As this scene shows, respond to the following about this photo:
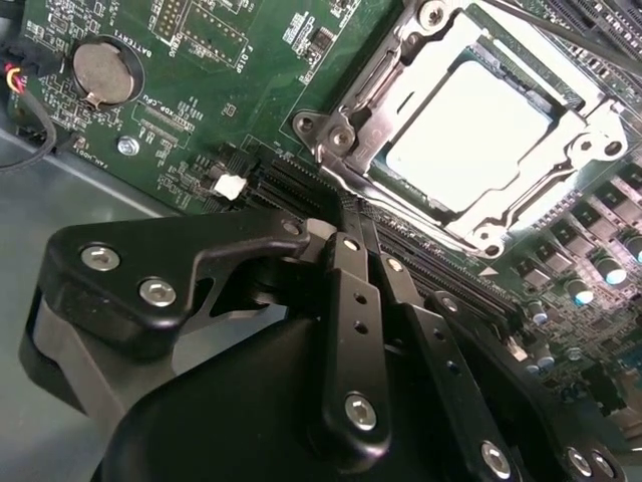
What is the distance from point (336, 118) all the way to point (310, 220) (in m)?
0.038

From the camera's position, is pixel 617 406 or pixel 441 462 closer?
pixel 441 462

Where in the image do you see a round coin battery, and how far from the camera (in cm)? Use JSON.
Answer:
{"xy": [103, 71], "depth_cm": 13.2}

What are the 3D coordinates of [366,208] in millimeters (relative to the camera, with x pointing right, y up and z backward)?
(19, 12, -157)

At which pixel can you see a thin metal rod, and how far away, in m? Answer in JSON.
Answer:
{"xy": [335, 171], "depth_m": 0.150}

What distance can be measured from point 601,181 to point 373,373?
0.428ft

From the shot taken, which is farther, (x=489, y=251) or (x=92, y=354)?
(x=489, y=251)

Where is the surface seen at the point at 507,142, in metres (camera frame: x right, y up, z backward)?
(0.064, 0.033, -0.135)

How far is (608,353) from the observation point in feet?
0.658

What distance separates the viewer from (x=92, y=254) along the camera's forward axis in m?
0.070

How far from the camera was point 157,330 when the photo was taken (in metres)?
0.066

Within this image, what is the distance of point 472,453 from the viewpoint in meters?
0.064

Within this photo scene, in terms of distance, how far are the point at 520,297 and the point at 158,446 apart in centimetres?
17.4

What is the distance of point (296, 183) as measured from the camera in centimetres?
15.3

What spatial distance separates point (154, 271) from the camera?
74mm

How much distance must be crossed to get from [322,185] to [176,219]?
77mm

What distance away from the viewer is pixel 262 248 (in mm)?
100

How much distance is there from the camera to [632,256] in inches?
6.50

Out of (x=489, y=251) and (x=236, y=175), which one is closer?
(x=236, y=175)
